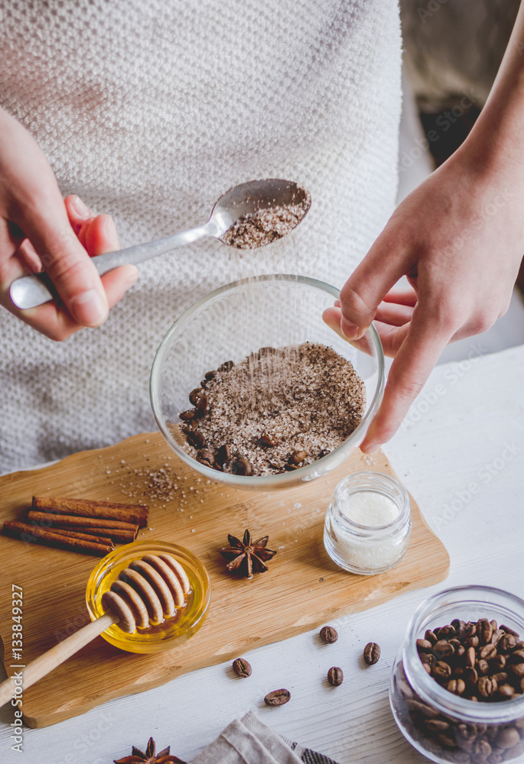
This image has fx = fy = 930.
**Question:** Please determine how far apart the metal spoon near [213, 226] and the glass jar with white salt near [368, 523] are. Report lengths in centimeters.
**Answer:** 20.9cm

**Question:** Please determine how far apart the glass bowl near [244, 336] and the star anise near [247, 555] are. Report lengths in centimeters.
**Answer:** 14.8cm

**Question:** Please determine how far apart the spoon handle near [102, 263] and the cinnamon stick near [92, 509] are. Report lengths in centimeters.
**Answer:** 17.3cm

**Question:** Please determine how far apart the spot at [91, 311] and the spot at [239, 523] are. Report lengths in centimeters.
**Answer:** 18.0cm

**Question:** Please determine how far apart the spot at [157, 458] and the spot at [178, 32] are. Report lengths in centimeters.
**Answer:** 27.8cm

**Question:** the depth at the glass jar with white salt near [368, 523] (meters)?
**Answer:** 0.578m

